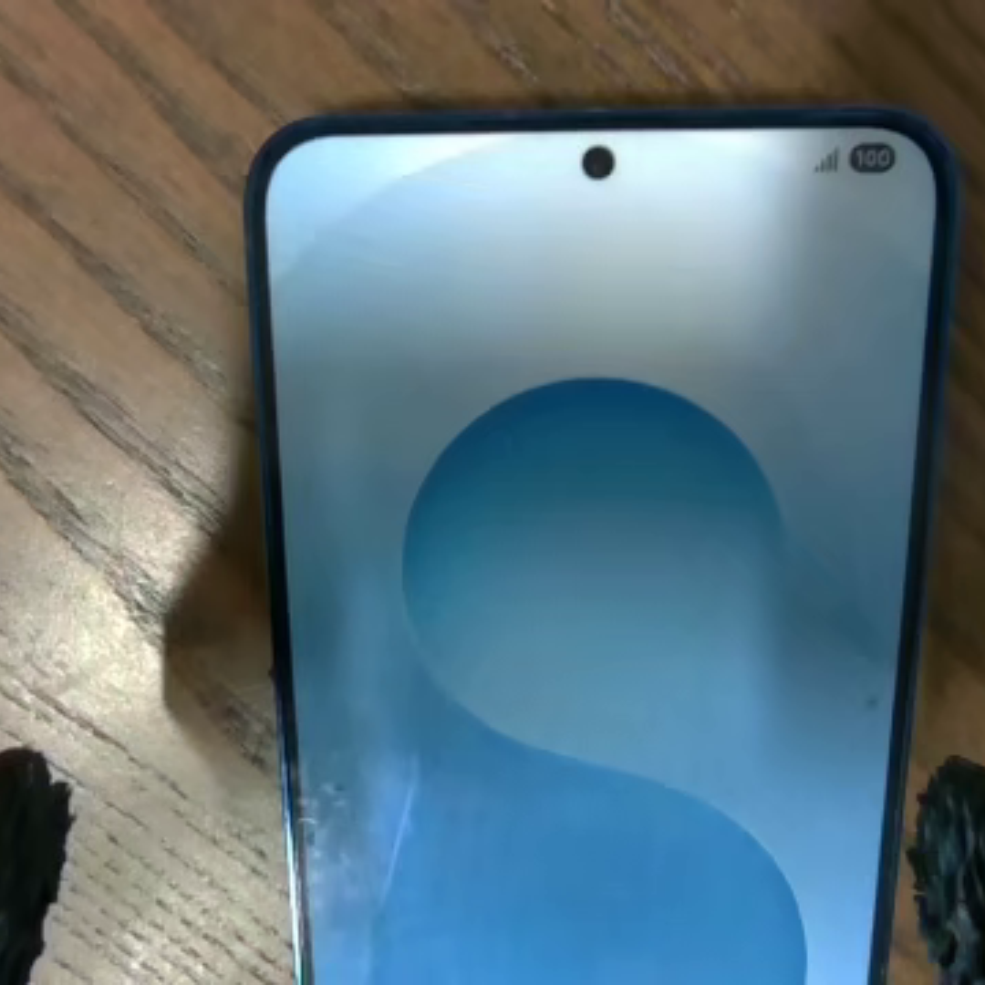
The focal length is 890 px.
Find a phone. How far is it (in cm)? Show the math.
Pixel: (603, 305)
Edge pixels: (269, 547), (923, 547)
Size in the image = 923 - 269 = 654 px
True size ≈ 7.5 cm
Distance from the camera = focal length · true size / size in the image = 890 · 7.5 / 654 = 10.2 cm
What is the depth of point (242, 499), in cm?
10.9
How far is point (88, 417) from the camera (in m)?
0.107
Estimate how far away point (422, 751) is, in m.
0.107
